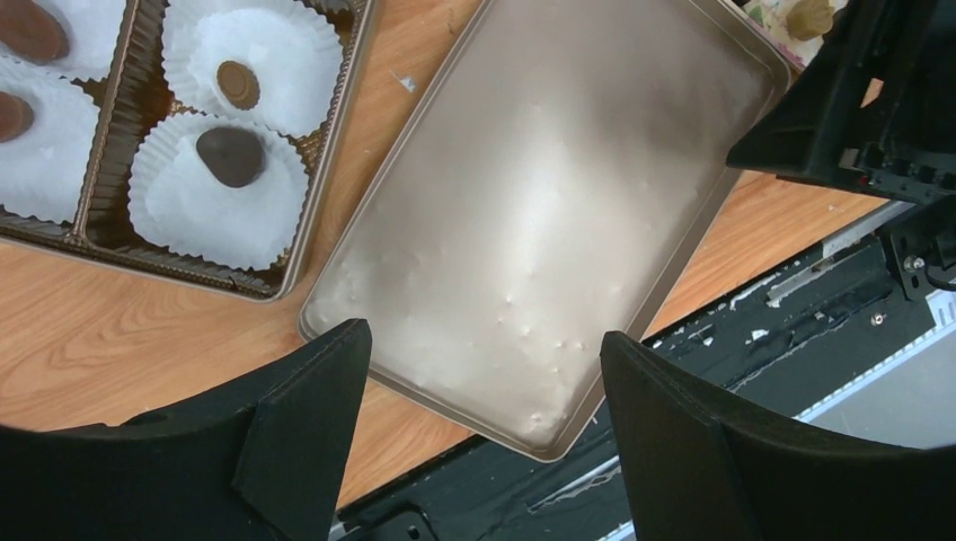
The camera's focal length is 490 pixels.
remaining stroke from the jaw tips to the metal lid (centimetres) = 16.3
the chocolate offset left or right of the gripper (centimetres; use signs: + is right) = -14.1
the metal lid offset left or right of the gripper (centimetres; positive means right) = 3.4
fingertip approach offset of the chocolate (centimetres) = 13.5
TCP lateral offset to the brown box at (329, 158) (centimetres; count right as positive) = -8.1
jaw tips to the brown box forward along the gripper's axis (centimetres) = 11.9
